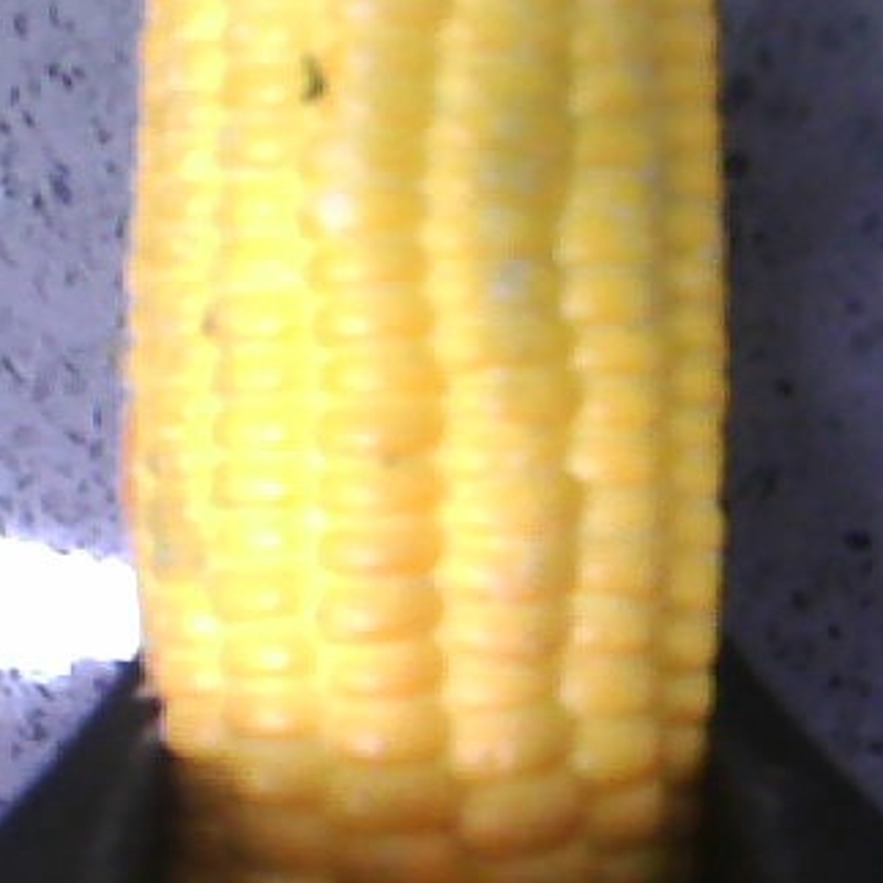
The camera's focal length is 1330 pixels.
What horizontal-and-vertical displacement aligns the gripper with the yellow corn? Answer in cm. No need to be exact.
Right: 0 centimetres, then up: 5 centimetres

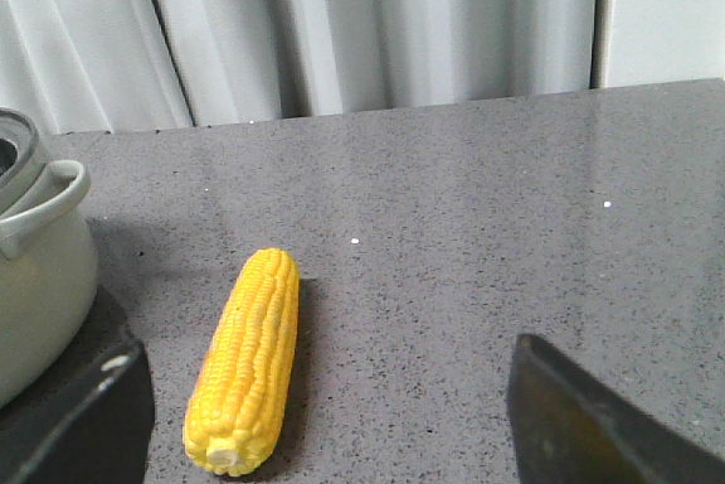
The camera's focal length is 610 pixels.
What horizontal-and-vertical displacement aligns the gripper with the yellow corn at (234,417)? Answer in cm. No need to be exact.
Left: 4 centimetres, then down: 13 centimetres

